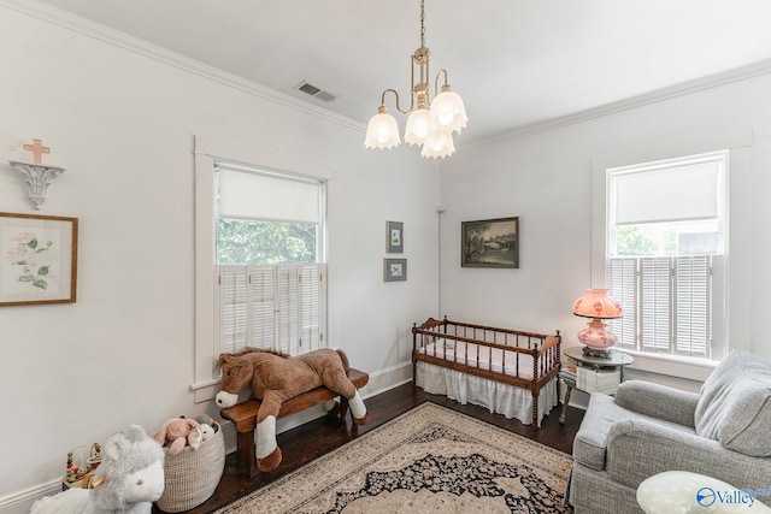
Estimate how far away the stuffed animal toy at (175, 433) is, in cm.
196.1
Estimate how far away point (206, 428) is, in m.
2.109
